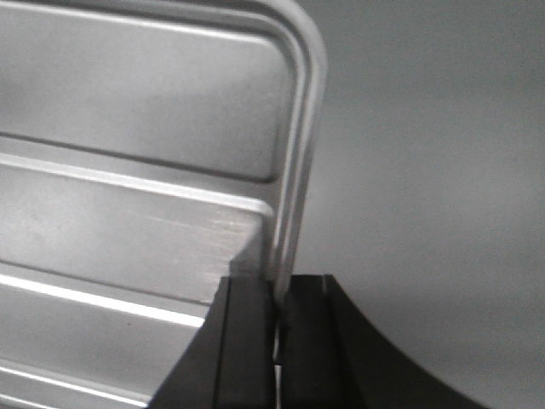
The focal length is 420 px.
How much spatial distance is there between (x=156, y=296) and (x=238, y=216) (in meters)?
0.04

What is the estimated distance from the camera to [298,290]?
4.04 inches

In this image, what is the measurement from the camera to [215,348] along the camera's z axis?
0.08m

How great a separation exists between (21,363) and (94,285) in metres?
0.06

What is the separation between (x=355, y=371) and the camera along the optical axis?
0.07m

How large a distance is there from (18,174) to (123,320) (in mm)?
55

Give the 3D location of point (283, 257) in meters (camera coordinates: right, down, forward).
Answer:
(0.003, 0.018, 0.113)

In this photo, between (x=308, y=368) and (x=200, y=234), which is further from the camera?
(x=200, y=234)

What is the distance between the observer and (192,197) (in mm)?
120

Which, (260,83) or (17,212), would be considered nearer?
(260,83)

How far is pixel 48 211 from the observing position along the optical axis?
12.9 centimetres

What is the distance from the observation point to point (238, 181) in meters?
0.12

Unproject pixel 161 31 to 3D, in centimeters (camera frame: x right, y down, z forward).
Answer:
(-2.8, -4.0, 10.6)

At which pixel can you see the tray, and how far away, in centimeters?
(129, 170), 12.1 centimeters

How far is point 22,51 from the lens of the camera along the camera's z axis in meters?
0.12

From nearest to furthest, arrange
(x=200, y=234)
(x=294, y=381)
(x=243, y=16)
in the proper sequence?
1. (x=294, y=381)
2. (x=243, y=16)
3. (x=200, y=234)

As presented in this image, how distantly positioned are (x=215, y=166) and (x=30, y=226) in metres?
0.06

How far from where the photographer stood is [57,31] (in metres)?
0.11
